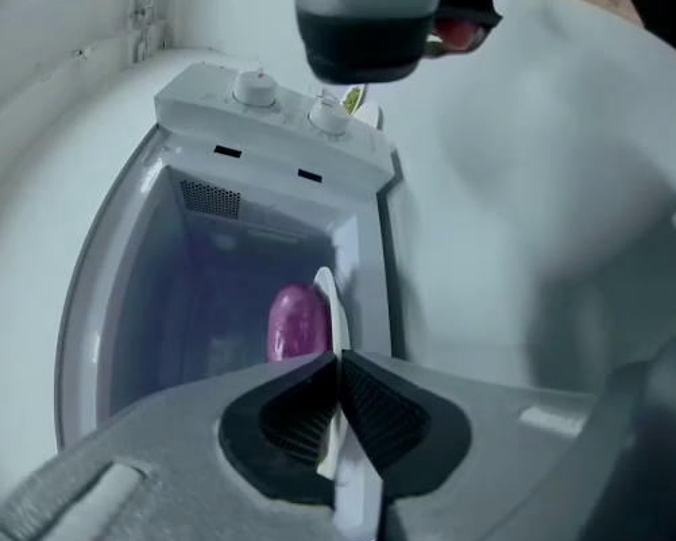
Question: From where this photo was taken, how far away is point 464,312? Use cm.
Answer: around 13.7 centimetres

Question: How far away does the eggplant sit from the point where this was shot? Use cm.
Answer: around 13.9 centimetres

